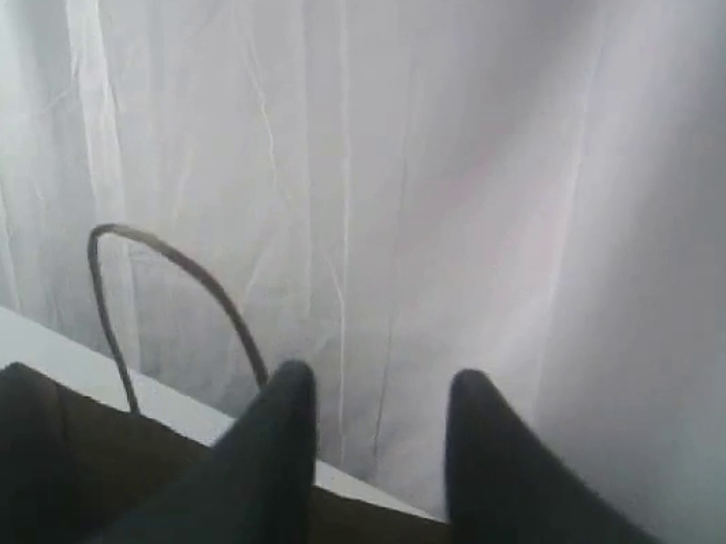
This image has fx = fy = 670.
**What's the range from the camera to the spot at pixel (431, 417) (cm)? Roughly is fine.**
66

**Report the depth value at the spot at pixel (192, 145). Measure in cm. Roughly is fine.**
70

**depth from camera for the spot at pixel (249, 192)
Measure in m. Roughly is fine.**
0.68

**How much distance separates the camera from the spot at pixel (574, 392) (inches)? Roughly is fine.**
21

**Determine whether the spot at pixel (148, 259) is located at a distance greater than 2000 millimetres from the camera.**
No

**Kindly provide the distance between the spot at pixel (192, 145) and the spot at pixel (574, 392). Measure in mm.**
447

